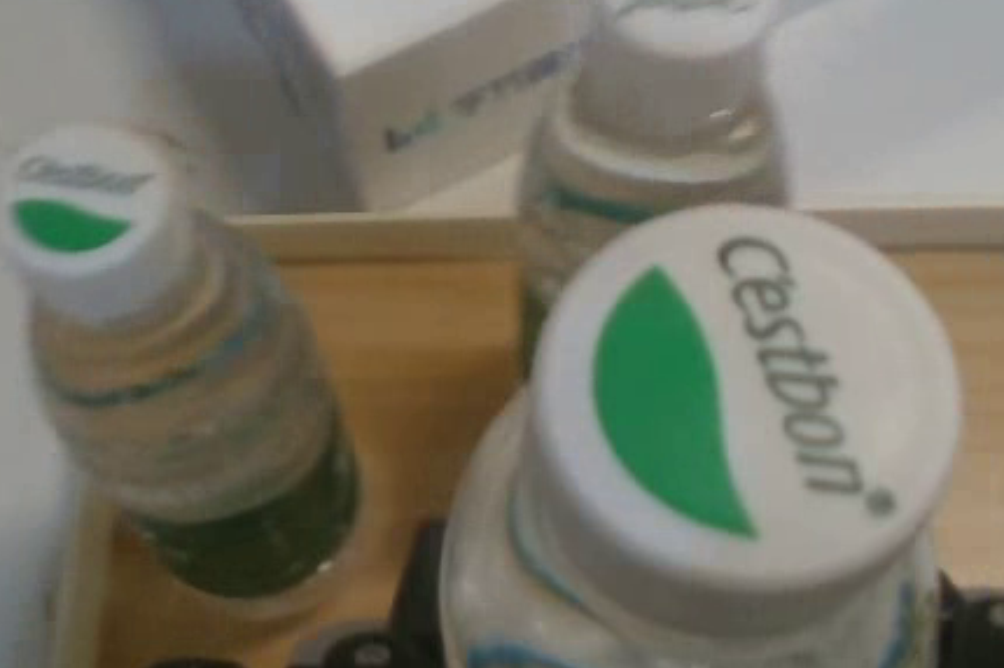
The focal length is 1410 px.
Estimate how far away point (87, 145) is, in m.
0.250
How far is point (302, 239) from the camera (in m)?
0.447
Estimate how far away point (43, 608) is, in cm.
41.4
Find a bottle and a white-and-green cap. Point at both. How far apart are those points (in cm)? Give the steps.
Bottle: pixel (187, 398), depth ~ 27.8 cm
White-and-green cap: pixel (99, 225), depth ~ 24.3 cm
Gap across the image ~ 3.3 cm
Depth gap = 27.8 - 24.3 = 3.5 cm
Distance = sqrt(gap across the image**2 + depth gap**2) = sqrt(3.3**2 + 3.5**2) = 4.8 cm
